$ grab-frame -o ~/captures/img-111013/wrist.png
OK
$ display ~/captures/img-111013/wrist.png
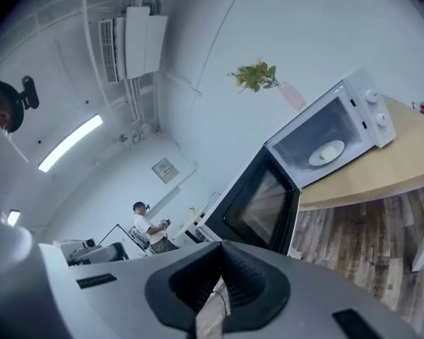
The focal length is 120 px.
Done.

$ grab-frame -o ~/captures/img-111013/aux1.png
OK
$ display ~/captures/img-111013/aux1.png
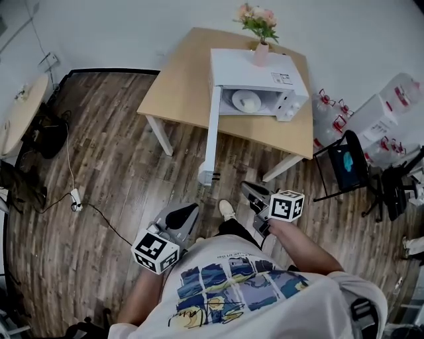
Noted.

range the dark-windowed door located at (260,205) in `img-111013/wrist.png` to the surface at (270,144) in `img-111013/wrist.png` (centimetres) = 23
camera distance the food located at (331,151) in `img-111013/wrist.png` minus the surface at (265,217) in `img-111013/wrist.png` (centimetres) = 4
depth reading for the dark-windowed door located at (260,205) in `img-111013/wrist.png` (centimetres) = 27
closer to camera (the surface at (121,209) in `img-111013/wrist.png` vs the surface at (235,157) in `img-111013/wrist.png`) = surface at (235,157) in `img-111013/wrist.png`
